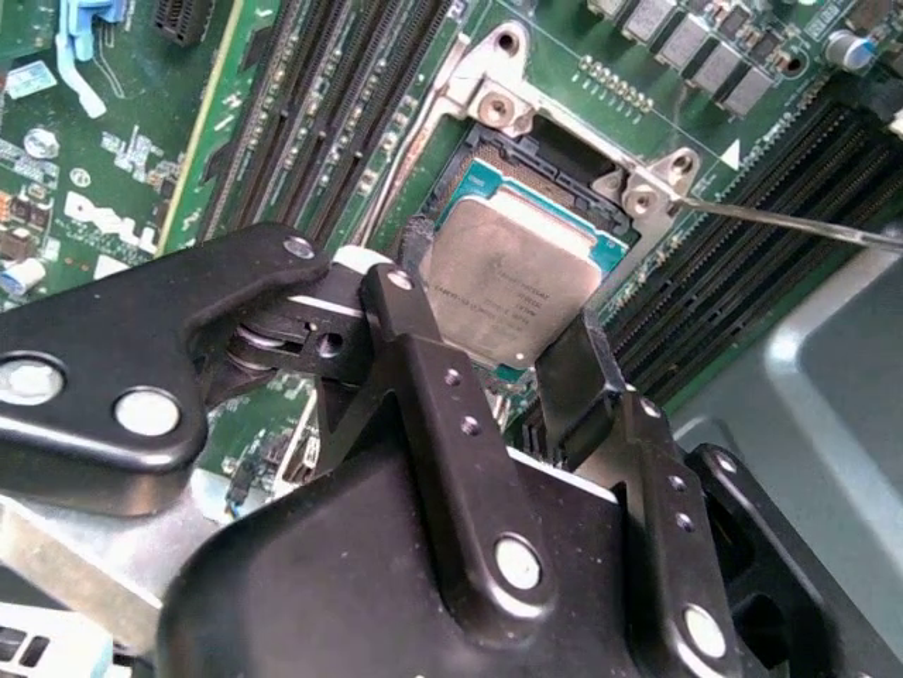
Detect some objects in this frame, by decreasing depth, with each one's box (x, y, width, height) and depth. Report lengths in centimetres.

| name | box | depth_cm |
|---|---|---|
| black RAM slot | [607, 99, 296, 304] | 16.8 |
| grey metal panel | [672, 251, 231, 406] | 15.9 |
| black RAM slot | [200, 0, 147, 240] | 14.8 |
| green computer motherboard | [0, 0, 903, 492] | 14.6 |
| silver cylindrical capacitor | [23, 127, 38, 33] | 14.5 |
| black RAM slot | [275, 0, 130, 223] | 13.6 |
| black RAM slot | [254, 3, 130, 217] | 13.3 |
| metal CPU socket bracket | [354, 21, 549, 277] | 13.3 |
| black RAM slot | [233, 1, 116, 224] | 13.2 |
| black RAM slot | [308, 0, 145, 244] | 12.7 |
| silver cylindrical capacitor | [825, 30, 53, 42] | 12.6 |

